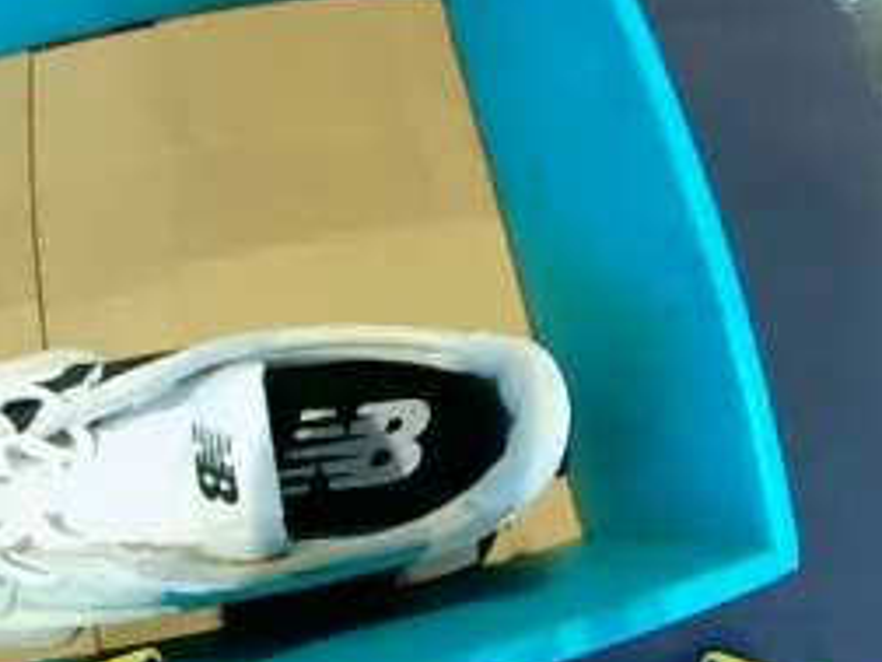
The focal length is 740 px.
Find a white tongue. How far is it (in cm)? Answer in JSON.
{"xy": [180, 474], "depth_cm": 19.0}
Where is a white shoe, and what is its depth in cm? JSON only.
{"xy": [15, 502], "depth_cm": 18.9}
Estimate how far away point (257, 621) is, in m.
0.269
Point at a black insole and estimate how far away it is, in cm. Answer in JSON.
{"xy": [379, 439], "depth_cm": 20.3}
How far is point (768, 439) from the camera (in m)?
0.189
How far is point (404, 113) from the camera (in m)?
0.328
